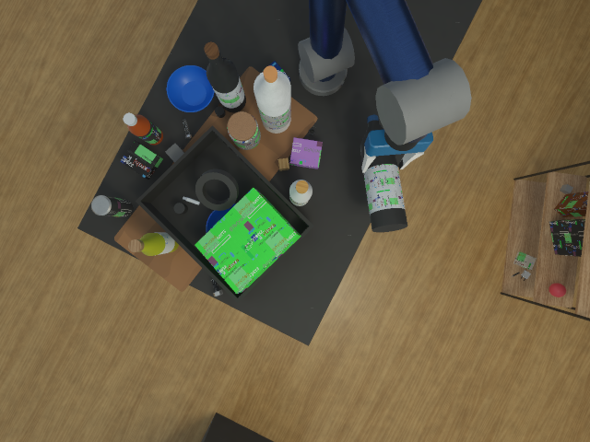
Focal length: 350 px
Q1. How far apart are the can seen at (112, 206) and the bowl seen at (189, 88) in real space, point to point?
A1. 16.4 inches.

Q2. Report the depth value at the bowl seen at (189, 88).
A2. 41.6 inches.

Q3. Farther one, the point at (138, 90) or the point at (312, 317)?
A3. The point at (138, 90).

